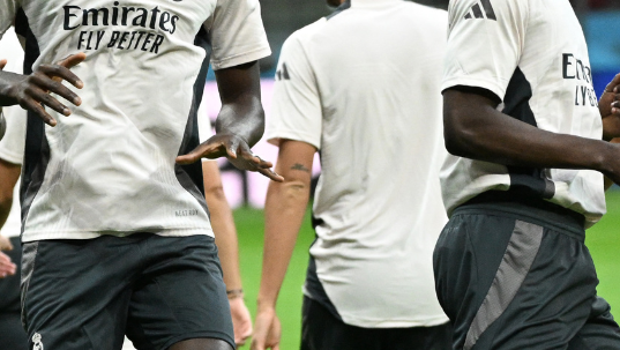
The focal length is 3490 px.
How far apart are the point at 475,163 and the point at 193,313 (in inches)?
44.4

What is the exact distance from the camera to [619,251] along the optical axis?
30.1 m

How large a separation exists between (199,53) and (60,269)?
78cm

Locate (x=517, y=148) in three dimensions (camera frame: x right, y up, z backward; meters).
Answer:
(0.49, 0.06, -8.27)

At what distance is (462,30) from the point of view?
8521 mm

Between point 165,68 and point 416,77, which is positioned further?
point 416,77

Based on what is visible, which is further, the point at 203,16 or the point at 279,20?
the point at 279,20

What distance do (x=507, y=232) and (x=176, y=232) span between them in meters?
1.34

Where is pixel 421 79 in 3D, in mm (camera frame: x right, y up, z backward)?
(379, 324, -11811)

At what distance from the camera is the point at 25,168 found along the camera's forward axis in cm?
986

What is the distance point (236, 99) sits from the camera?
32.8 feet

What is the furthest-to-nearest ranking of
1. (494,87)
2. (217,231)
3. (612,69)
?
(612,69), (217,231), (494,87)

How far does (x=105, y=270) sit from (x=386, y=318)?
2.26 meters

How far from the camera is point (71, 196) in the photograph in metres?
9.55

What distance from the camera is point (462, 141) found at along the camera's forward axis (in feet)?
27.6

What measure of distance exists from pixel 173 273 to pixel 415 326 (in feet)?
7.04

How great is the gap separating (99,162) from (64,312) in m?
0.42

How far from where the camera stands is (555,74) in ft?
28.4

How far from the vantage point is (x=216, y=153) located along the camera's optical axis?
9.25m

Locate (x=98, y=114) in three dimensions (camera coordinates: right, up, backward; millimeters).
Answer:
(-578, 164, -9545)

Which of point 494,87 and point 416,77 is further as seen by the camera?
point 416,77

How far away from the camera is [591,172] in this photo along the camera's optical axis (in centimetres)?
883

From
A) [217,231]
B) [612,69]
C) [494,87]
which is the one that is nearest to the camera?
[494,87]
